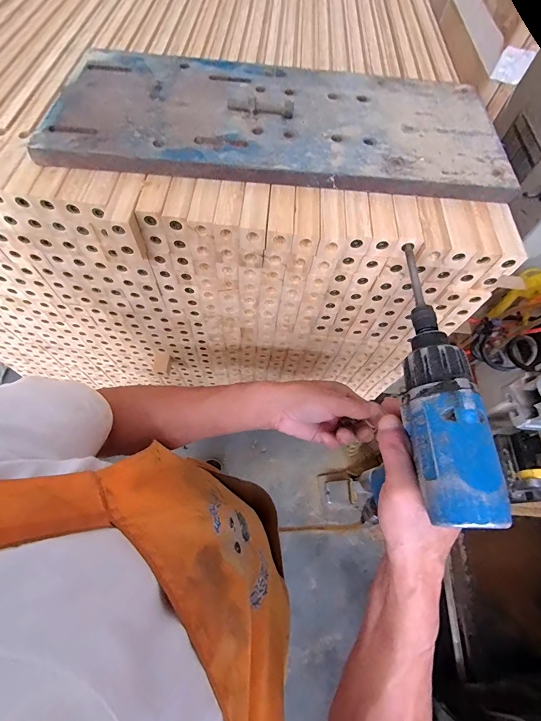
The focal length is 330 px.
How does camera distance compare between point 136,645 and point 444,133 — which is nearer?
point 136,645

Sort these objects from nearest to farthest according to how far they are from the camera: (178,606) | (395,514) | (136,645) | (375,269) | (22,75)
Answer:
1. (136,645)
2. (178,606)
3. (395,514)
4. (375,269)
5. (22,75)

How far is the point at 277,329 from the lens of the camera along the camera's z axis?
0.457m

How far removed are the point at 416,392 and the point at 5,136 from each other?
1.545 ft

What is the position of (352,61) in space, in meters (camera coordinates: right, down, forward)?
(0.117, -0.427, 0.475)

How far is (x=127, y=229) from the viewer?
30.6 cm

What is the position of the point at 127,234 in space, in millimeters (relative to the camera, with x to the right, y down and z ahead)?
(-134, -118, 313)

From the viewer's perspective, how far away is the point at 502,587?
142.1cm

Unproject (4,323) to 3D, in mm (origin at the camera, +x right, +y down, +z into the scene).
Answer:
(-445, -62, 558)

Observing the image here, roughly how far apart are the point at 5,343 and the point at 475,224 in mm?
772

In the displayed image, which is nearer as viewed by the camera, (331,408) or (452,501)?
(452,501)

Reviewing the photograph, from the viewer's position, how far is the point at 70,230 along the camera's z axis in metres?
0.344

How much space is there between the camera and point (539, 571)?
1.365m

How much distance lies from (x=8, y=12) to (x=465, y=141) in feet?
2.110

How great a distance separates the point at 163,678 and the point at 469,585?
121.9 cm

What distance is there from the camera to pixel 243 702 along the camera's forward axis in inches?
8.94

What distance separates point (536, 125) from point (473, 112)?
355mm

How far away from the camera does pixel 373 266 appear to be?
341 mm

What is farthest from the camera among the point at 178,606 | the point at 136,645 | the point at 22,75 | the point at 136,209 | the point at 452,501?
the point at 22,75

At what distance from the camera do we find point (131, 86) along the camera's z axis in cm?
37.2

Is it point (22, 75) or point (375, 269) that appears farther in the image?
point (22, 75)

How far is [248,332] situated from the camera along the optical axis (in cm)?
47.0

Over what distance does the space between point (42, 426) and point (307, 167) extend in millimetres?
331
